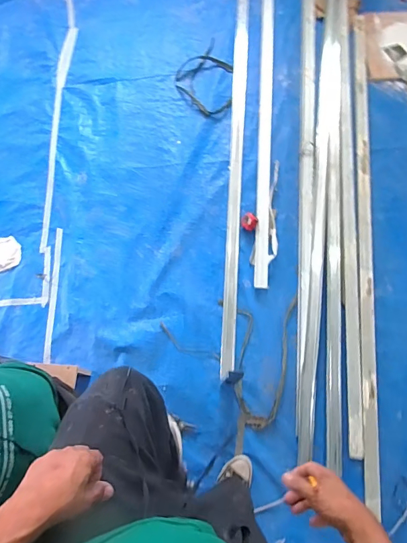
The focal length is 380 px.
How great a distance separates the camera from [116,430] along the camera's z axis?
659mm

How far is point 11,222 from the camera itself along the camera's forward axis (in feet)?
5.090

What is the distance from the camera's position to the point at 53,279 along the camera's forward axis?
1.497 m

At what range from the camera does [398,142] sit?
1.685m

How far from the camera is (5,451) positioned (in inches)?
30.00

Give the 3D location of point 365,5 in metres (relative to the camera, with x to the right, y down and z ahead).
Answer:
(0.863, -1.418, 1.995)

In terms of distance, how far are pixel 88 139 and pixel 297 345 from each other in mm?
1221

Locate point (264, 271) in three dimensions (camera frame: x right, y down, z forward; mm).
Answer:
(238, -2, 1489)

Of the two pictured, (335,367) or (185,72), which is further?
(185,72)

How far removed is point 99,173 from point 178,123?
16.80 inches

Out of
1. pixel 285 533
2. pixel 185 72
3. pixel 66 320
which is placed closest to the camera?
pixel 285 533

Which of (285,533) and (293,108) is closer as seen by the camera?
(285,533)

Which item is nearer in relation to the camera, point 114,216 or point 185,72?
point 114,216

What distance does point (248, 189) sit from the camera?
160.5 centimetres

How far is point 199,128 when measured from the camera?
1.707m

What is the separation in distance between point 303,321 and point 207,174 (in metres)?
0.736

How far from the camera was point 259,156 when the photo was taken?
64.69 inches

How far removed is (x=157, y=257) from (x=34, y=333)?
53.9 cm

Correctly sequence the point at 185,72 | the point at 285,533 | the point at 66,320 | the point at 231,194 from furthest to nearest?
1. the point at 185,72
2. the point at 231,194
3. the point at 66,320
4. the point at 285,533

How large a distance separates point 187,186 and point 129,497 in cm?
125.3

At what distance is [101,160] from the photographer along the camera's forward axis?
1618mm

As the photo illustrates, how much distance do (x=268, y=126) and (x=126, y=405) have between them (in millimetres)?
1402

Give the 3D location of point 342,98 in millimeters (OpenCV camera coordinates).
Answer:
(637, -794, 1725)
